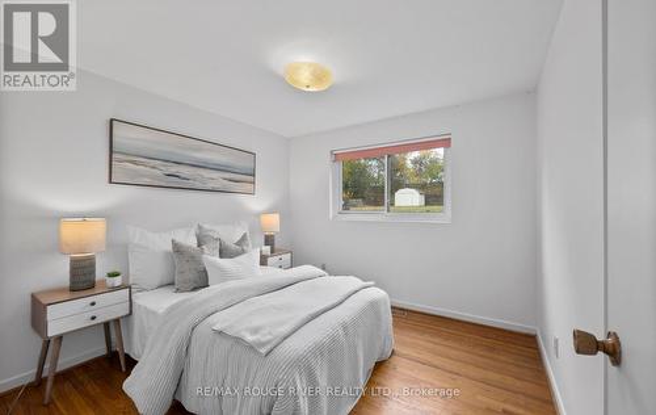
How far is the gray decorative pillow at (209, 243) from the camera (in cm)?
274.0
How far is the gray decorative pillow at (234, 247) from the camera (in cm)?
278.7
